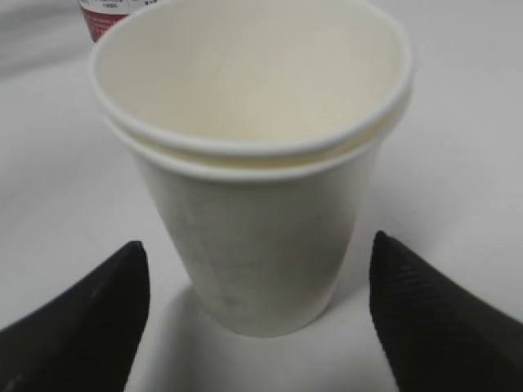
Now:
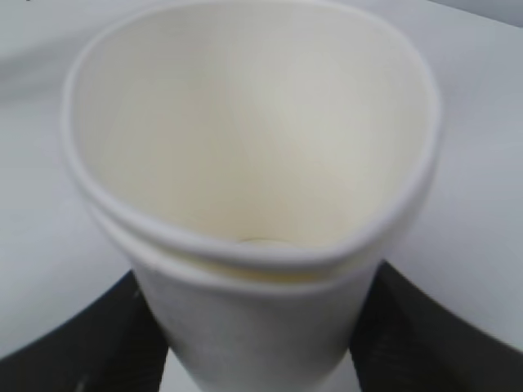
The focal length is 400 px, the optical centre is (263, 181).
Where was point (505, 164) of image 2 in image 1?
[443, 54]
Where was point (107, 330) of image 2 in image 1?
on the gripper
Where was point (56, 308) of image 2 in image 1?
[25, 187]
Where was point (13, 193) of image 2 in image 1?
out of view
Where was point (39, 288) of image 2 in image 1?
[1, 174]
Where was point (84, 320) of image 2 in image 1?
on the gripper
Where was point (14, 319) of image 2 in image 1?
out of view
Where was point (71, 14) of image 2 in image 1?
out of view
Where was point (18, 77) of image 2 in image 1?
out of view
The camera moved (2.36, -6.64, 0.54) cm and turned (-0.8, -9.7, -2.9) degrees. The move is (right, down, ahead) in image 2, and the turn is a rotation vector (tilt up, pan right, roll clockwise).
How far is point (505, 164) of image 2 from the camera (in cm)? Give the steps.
Match in image 1: (443, 54)
Lens distortion: small
Without the rotation = (443, 54) rotated by (0.8, 9.7, 2.9) degrees = (541, 47)
Disparity in y = 47 - 164 = -117 px
Pixels from centre = 47 - 181 = -134 px
Depth = (focal length * move down - pixels from centre * move ahead) / disparity = (400 * (-6.64) - (-134) * 0.54) / (-117) = (-2656 - (-72.36)) / (-117) = -2583.64 / (-117) = 22.1 cm
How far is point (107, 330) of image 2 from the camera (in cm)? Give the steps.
Match in image 1: it moves with the camera, so can't triangulate
Depth ≈ 7.5 cm
